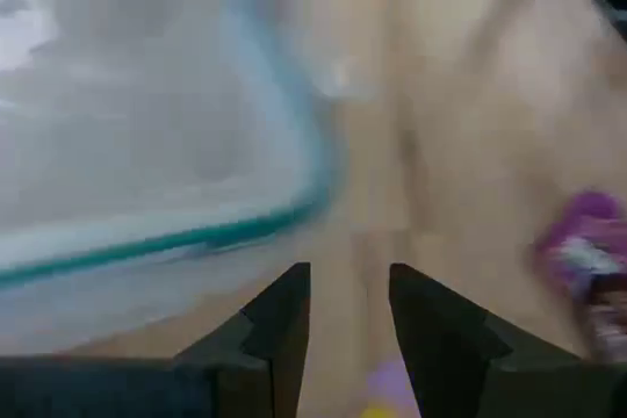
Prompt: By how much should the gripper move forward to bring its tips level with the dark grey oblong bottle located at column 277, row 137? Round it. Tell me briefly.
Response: I don't see a dark grey oblong bottle.

